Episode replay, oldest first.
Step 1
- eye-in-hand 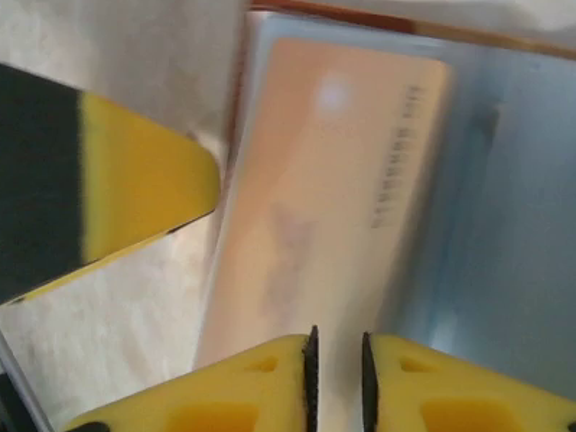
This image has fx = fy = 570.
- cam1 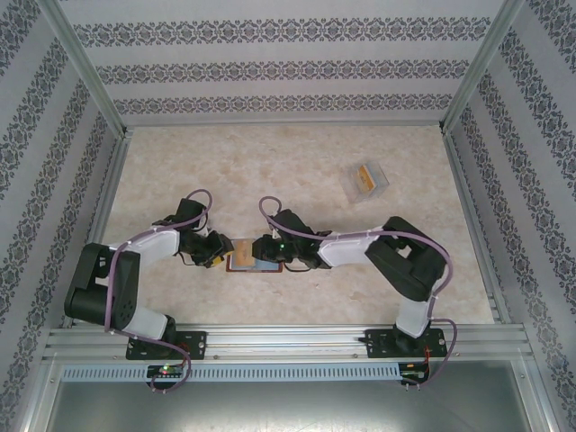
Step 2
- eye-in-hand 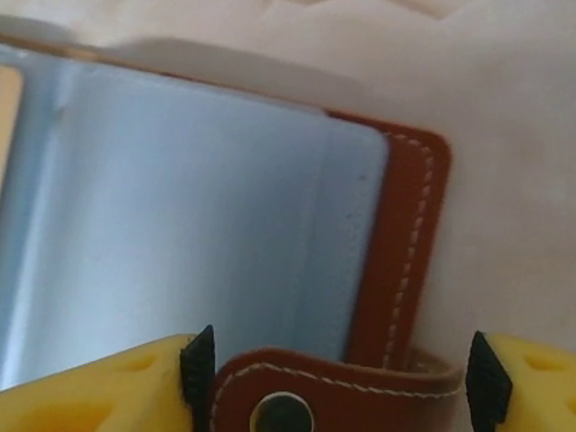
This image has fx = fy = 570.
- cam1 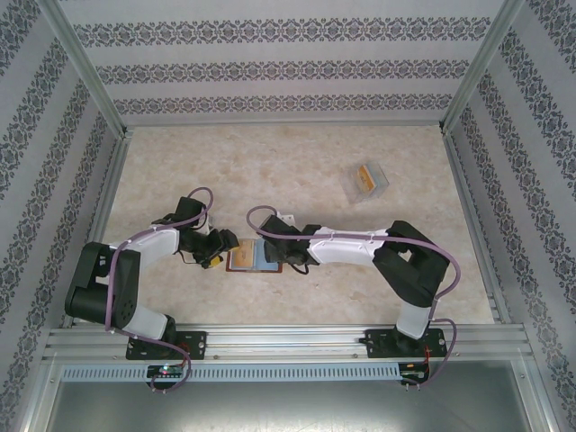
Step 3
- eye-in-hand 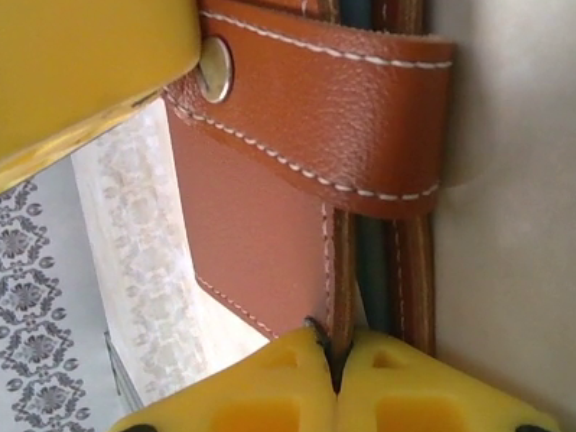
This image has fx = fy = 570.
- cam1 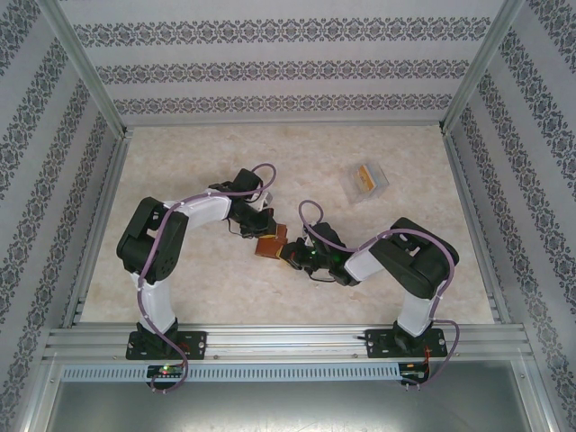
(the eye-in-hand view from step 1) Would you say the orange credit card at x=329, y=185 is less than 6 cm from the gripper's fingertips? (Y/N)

Y

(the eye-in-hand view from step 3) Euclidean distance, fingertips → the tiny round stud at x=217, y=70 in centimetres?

5.1 cm

